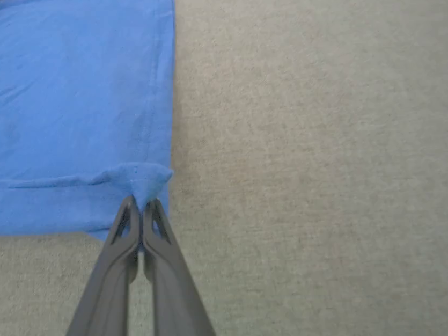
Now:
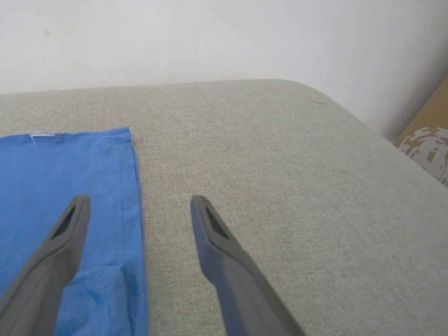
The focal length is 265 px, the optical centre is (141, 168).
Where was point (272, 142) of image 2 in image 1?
[375, 27]
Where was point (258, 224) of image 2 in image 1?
[347, 123]
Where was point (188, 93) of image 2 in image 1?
out of view
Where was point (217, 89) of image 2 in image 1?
out of view
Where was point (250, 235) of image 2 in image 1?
[335, 136]
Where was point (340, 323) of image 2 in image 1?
[430, 232]
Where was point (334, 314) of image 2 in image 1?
[425, 222]
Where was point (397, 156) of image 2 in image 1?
out of view
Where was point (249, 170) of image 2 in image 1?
[341, 62]
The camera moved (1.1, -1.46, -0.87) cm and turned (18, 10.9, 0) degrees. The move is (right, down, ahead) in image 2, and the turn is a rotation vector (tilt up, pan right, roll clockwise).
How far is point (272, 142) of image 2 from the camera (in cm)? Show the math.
In image 1: (375, 27)
Lens distortion: too large to triangulate
Depth by eye ≈ 28.6 cm
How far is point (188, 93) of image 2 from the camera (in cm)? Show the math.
In image 1: out of view, so can't triangulate
Depth by eye ≈ 38.2 cm
